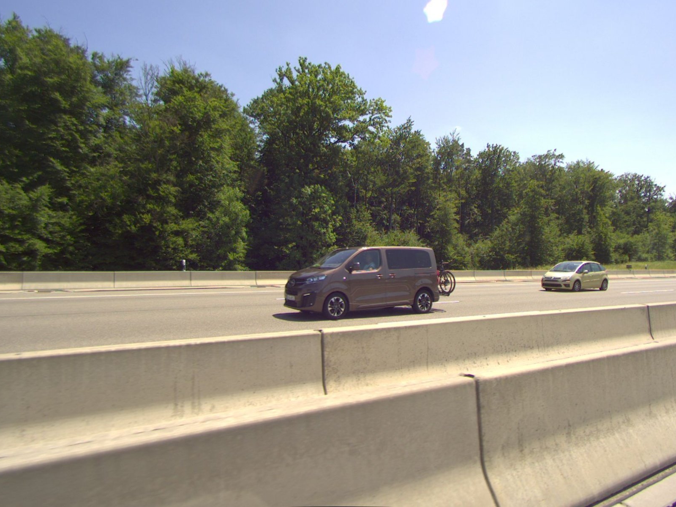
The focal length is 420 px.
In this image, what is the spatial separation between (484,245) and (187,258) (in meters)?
53.1

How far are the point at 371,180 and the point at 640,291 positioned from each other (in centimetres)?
5843

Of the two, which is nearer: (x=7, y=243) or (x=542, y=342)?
(x=542, y=342)

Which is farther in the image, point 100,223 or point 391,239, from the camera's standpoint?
point 391,239

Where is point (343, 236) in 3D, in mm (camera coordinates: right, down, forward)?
(652, -2010, 52239)

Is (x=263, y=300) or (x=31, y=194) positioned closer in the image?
(x=263, y=300)

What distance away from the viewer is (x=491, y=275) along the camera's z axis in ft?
44.7

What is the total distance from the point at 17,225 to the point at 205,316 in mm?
31039

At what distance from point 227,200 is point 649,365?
135 ft

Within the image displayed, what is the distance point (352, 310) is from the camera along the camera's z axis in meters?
11.7

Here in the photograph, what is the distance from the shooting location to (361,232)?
5175 cm

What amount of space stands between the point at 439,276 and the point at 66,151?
126ft

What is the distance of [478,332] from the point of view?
4.84 meters

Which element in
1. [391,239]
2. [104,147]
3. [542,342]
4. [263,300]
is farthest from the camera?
[391,239]

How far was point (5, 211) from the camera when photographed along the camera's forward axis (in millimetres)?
32683

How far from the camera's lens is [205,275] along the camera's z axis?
878 inches

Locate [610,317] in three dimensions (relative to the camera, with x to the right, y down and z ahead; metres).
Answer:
(4.12, 0.93, 6.23)

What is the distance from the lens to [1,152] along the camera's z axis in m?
35.1

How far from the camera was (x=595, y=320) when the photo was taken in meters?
6.07

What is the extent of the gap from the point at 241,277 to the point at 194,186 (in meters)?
25.8

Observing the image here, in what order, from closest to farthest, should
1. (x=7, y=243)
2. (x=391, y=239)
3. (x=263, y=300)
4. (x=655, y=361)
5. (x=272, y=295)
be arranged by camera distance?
(x=655, y=361)
(x=263, y=300)
(x=272, y=295)
(x=7, y=243)
(x=391, y=239)

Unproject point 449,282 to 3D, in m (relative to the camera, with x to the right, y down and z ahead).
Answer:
(3.38, 0.84, 12.55)

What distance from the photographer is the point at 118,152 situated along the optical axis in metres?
38.5
